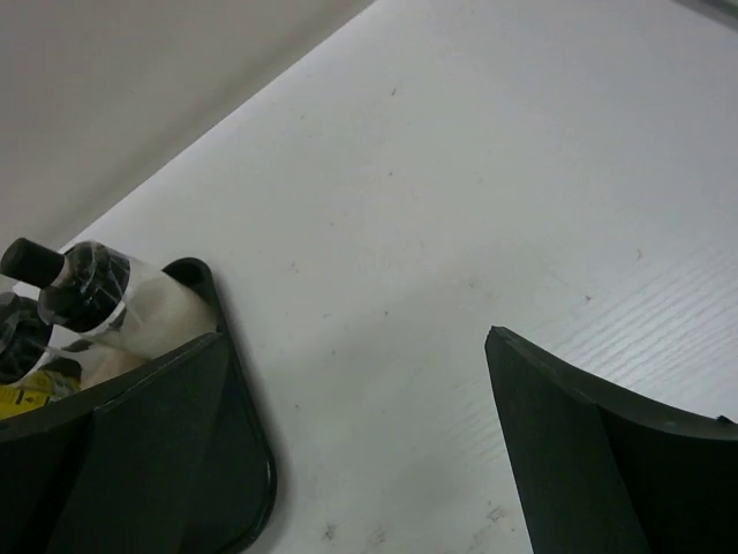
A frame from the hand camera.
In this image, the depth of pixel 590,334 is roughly 10 inches.
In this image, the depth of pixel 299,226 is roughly 15 inches.
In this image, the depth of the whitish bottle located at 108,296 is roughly 11 inches.
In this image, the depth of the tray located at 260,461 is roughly 12 inches.
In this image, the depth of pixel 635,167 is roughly 11 inches.
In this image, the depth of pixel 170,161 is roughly 21 inches.
